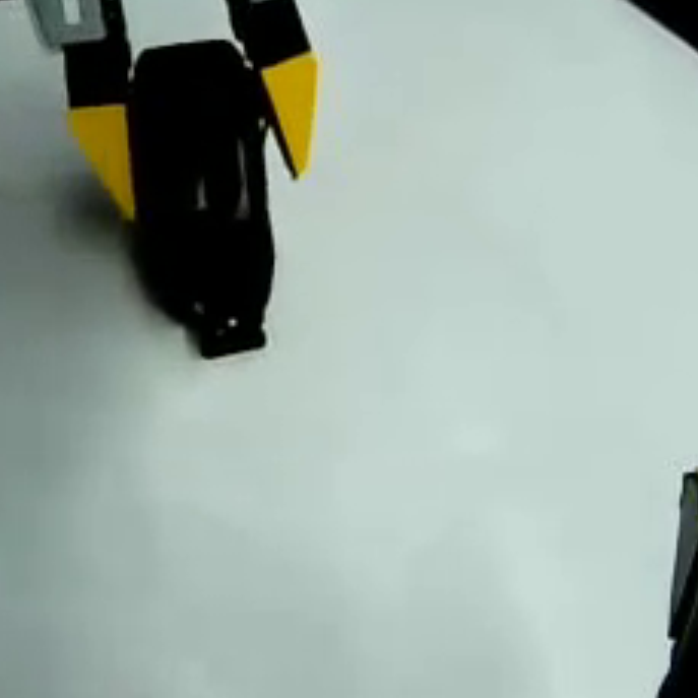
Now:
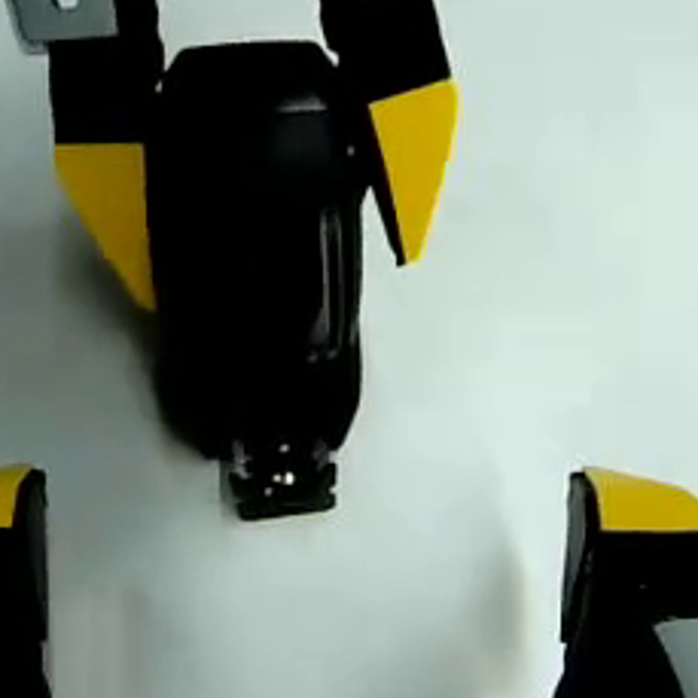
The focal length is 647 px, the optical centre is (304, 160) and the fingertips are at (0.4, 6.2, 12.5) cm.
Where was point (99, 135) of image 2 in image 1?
[97, 101]
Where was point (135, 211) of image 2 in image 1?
[122, 148]
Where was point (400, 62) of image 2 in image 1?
[280, 44]
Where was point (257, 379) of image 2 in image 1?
[202, 248]
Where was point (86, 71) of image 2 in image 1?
[87, 61]
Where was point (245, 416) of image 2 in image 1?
[196, 279]
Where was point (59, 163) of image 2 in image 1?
[71, 121]
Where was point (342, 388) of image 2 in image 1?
[260, 250]
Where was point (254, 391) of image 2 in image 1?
[201, 259]
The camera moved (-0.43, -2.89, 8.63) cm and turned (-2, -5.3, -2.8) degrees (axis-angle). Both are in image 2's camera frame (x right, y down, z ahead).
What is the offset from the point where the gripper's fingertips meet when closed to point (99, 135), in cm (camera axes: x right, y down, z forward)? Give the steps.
In image 1: (97, 101)
Lens distortion: small
Without the rotation = (97, 101) rotated by (2, 5.3, 2.8) degrees = (164, 71)
Shift in x = 164 − 99 = 65 px
Pixels from centre = 164 − 304 = -140 px
Depth = (focal length × move right − pixels from centre × move ahead) / shift = (647 × (-0.43) − (-140) × 8.63) / 65 = (-278.21 − (-1208.2)) / 65 = 929.99 / 65 = 14.3 cm
Right of the camera ≈ -4.7 cm
Down from the camera ≈ -0.6 cm
From the fingertips = (right, down, depth) − fingertips = (-4.7, -0.6, 14.3) − (0.4, 6.2, 12.5) = (-5.1, -6.8, 1.8) cm
Between the fingers? no
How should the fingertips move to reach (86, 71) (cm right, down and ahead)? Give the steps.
In image 1: (87, 61)
Lens distortion: small
Without the rotation = (87, 61) rotated by (2, 5.3, 2.8) degrees = (156, 32)
Shift in x = 156 − 86 = 70 px
Pixels from centre = 156 − 304 = -148 px
Depth = (focal length × move right − pixels from centre × move ahead) / shift = (647 × (-0.43) − (-148) × 8.63) / 70 = (-278.21 − (-1277.24)) / 70 = 999.03 / 70 = 14.3 cm
Right of the camera ≈ -5.0 cm
Down from the camera ≈ -2.1 cm
From the fingertips = (right, down, depth) − fingertips = (-5.0, -2.1, 14.3) − (0.4, 6.2, 12.5) = (-5.4, -8.3, 1.8) cm
Between the fingers? no
